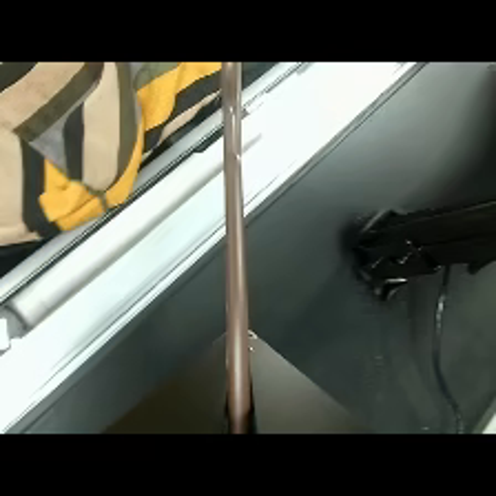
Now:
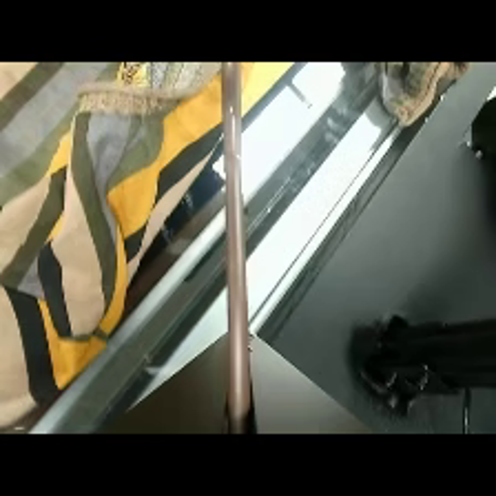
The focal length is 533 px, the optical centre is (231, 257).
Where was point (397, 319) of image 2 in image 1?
[390, 215]
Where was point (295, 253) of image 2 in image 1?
[299, 139]
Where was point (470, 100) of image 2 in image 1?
out of view
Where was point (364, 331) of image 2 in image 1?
[357, 220]
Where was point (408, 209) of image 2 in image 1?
[417, 114]
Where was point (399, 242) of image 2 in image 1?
[404, 144]
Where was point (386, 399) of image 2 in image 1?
[369, 287]
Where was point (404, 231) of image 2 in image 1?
[410, 135]
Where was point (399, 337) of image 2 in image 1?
[388, 225]
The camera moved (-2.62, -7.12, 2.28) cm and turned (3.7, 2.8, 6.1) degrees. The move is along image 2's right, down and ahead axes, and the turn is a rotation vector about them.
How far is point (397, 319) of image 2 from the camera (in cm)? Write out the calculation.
Same point in image 1: (390, 215)
Lens distortion: small
With the camera's turn undone = (390, 215) rotated by (-3.7, -2.8, -6.1) degrees = (358, 235)
Disparity in y = 235 - 319 = -84 px
Pixels from centre = 235 - 257 = -22 px
Depth = (focal length × move down - pixels from centre × move ahead) / disparity = (533 × (-7.12) - (-22) × 2.28) / (-84) = (-3794.96 - (-50.16)) / (-84) = -3744.8 / (-84) = 44.6 cm
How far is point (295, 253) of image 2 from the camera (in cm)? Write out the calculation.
Same point in image 1: (299, 139)
Lens distortion: small
With the camera's turn undone = (299, 139) rotated by (-3.7, -2.8, -6.1) degrees = (261, 170)
Disparity in y = 170 - 253 = -83 px
Pixels from centre = 170 - 257 = -87 px
Depth = (focal length × move down - pixels from centre × move ahead) / disparity = (533 × (-7.12) - (-87) × 2.28) / (-83) = (-3794.96 - (-198.36)) / (-83) = -3596.6 / (-83) = 43.3 cm
